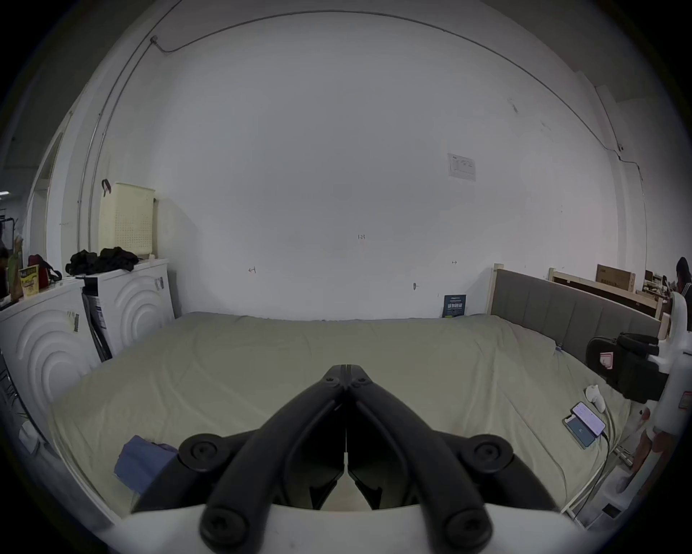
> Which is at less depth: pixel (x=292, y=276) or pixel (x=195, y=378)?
Pixel (x=195, y=378).
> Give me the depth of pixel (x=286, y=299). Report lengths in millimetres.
1181 millimeters.
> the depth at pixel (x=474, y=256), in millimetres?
1197 millimeters.
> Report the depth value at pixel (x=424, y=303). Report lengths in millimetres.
1234 millimeters.
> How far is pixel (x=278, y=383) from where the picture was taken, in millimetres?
566 millimeters.
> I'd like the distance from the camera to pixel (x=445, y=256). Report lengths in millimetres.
1187 millimeters.
